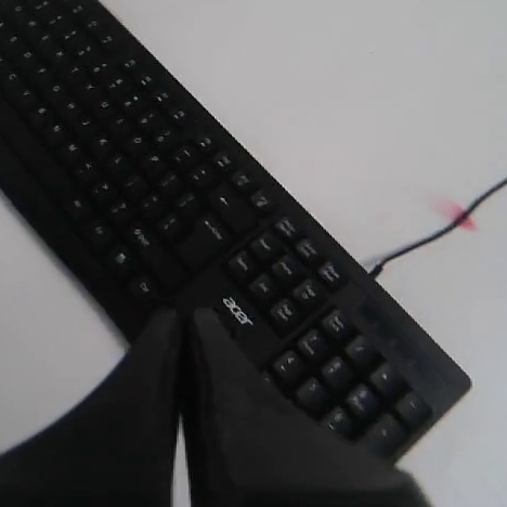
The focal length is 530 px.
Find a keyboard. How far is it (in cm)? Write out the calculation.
Pixel: (122, 171)
Opposite edges: (98, 300), (246, 153)
Span in pixels = sqrt((246 - 98)^2 + (300 - 153)^2) = 209 px
Actual span ≈ 13.9 cm
Depth = focal length * actual span / span in pixels = 530 * 13.9 / 209 = 35.2 cm
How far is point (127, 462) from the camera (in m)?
0.058
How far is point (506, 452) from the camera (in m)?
0.312
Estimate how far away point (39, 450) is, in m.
0.061
